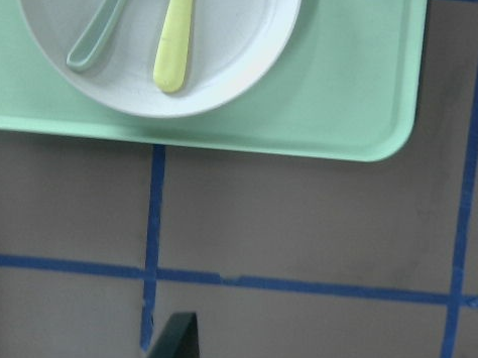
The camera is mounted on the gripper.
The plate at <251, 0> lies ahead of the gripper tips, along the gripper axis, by 20cm.
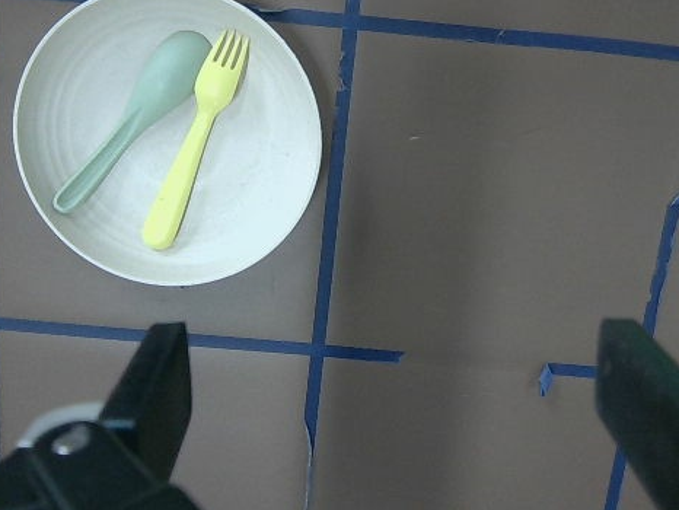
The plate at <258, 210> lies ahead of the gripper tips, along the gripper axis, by 30cm.
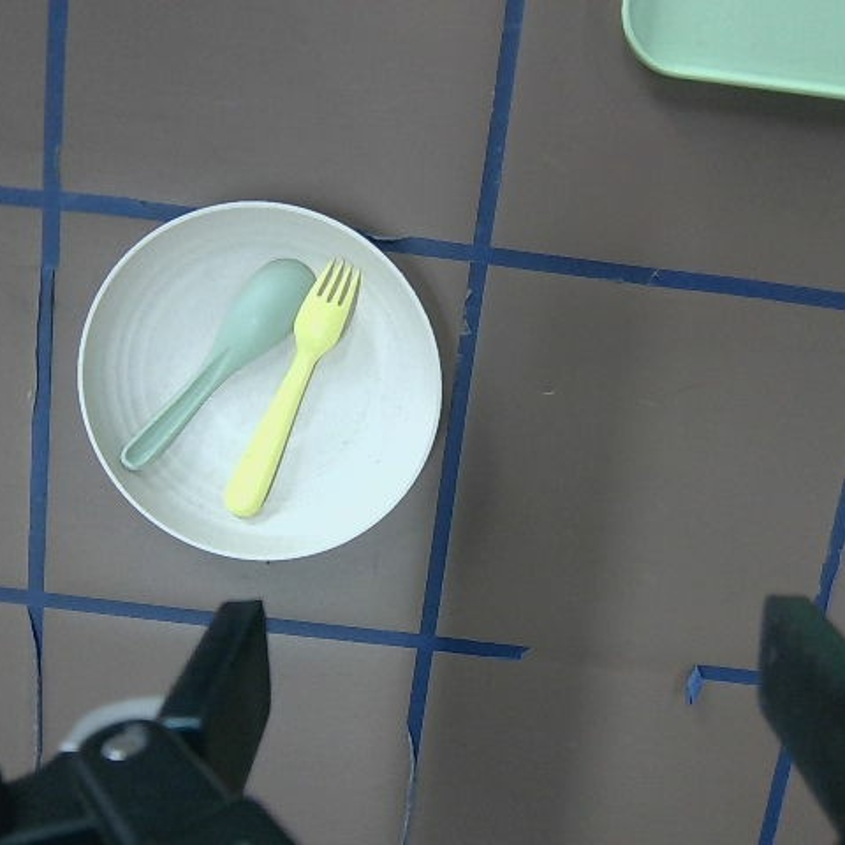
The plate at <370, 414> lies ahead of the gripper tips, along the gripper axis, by 32cm.
